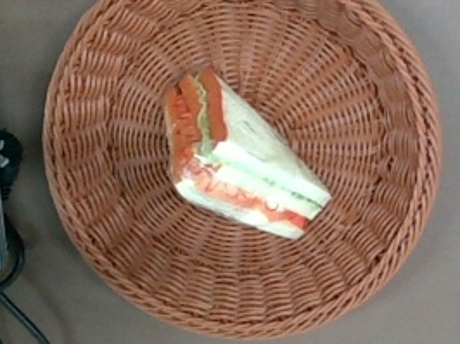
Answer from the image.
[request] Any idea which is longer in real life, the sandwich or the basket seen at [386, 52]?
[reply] The basket.
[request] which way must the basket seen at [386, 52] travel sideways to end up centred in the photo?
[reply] Left.
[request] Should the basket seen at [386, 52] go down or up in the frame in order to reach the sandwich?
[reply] Down.
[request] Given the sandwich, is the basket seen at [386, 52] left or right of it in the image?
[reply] Right.
